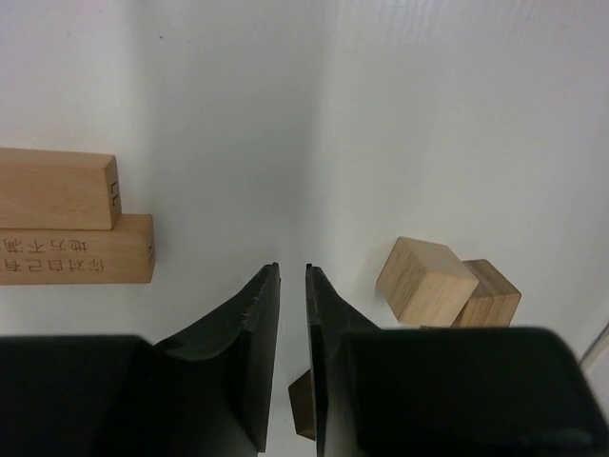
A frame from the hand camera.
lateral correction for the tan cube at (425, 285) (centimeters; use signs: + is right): 6
